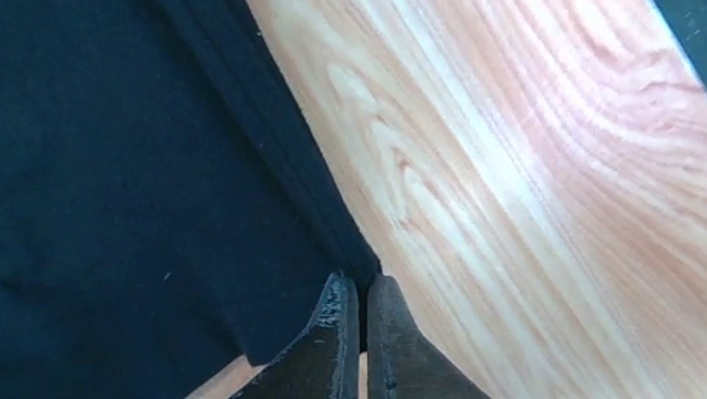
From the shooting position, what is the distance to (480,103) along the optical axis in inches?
7.42

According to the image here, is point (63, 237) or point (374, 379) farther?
point (63, 237)

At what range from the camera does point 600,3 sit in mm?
179

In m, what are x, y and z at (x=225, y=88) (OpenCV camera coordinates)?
(-0.036, -0.031, 0.190)

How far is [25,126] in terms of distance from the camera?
198 millimetres

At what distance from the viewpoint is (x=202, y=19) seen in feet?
0.604

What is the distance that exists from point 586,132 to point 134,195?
0.132 meters

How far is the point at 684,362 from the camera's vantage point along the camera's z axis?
0.641ft

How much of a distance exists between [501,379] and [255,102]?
0.369 ft

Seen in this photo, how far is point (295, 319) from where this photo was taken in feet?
0.655

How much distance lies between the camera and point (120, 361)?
0.213m

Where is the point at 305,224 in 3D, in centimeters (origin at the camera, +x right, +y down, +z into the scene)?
(-1.4, 0.7, 19.5)

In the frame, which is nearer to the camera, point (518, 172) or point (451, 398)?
point (451, 398)

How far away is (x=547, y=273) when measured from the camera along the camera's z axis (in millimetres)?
196

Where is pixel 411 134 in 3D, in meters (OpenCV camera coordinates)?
(0.017, -0.019, 0.193)

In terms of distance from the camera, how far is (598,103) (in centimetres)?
18.4

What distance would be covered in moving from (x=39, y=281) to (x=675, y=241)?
0.631 ft

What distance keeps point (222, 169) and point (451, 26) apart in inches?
3.04

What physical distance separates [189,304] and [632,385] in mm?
138

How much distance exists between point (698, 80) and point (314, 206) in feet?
0.378

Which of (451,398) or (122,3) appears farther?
(122,3)
